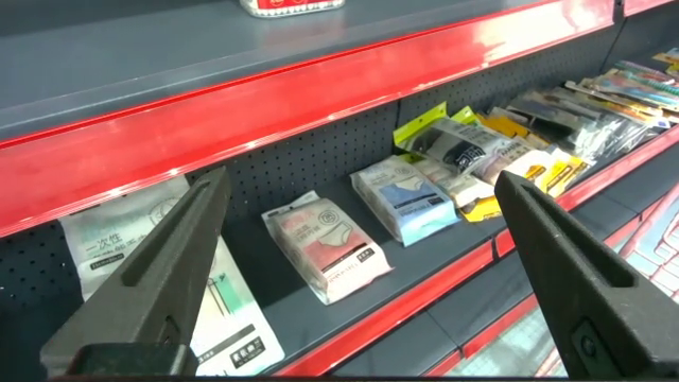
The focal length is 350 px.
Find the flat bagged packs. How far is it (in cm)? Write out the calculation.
Position in the image: (324, 246)
Endpoints: (296, 269), (357, 224)
Span in pixels = sqrt((357 - 296)**2 + (269 - 224)**2) = 76 px
True span ~ 13.0 cm
Depth = focal length * true span / span in pixels = 350 * 13.0 / 76 = 59.9 cm
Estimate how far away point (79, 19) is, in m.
0.284
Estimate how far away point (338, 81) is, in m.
0.239
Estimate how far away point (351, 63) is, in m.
0.240
